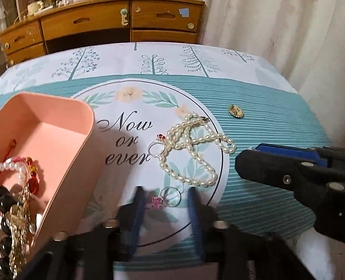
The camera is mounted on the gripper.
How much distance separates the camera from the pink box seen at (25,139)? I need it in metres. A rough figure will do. 0.14 metres
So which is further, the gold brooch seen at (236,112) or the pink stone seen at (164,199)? The gold brooch
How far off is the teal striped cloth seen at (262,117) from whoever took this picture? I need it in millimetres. 204 millimetres
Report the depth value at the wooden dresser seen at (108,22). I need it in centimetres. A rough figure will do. 64 centimetres
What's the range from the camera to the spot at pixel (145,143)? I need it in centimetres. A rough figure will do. 16 centimetres
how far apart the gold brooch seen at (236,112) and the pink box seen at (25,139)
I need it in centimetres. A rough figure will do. 25 centimetres
